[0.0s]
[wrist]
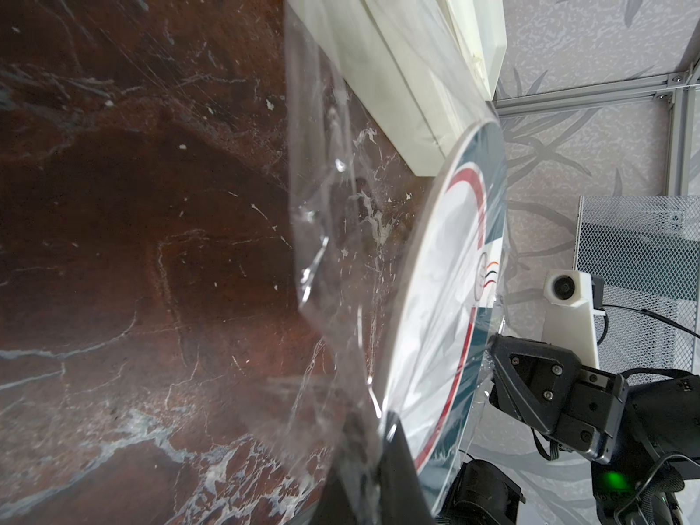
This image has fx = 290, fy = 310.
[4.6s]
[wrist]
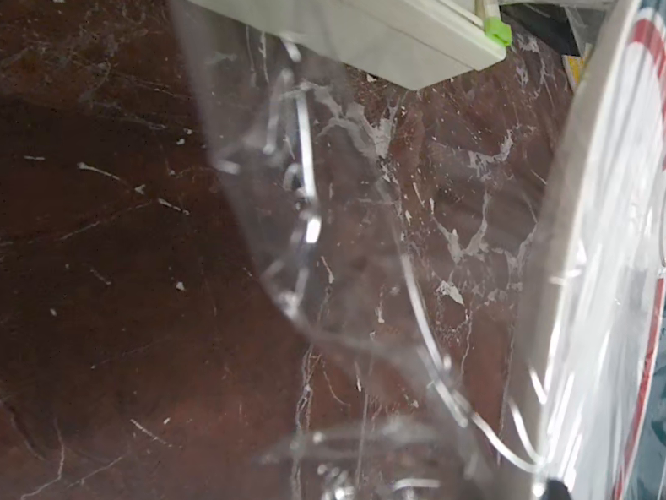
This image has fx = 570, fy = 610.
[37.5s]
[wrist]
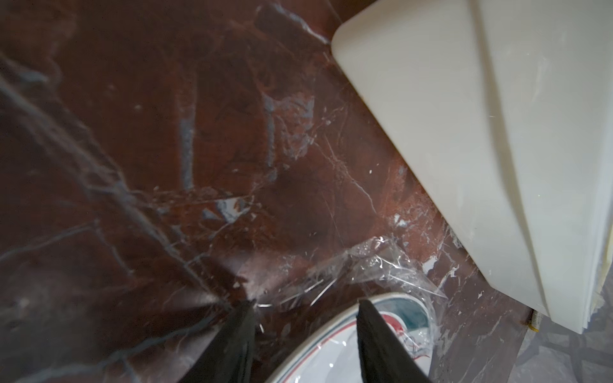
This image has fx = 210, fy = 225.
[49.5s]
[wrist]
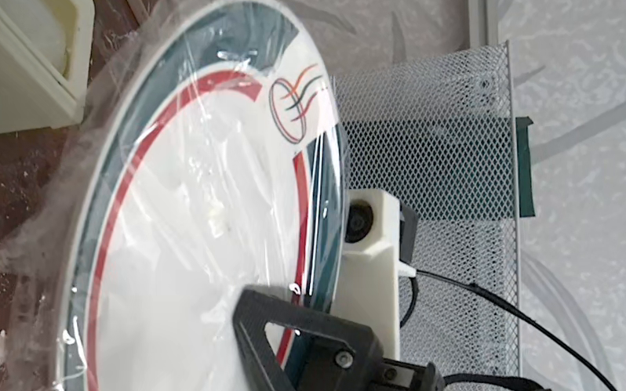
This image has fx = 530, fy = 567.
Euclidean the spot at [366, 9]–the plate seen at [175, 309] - 27.5 inches
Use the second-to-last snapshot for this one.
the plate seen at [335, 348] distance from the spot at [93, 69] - 6.0 inches
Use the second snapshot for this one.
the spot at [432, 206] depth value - 15.7 inches
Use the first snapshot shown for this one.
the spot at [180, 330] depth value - 6.6 inches
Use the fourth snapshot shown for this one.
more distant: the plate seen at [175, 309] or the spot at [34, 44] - the spot at [34, 44]
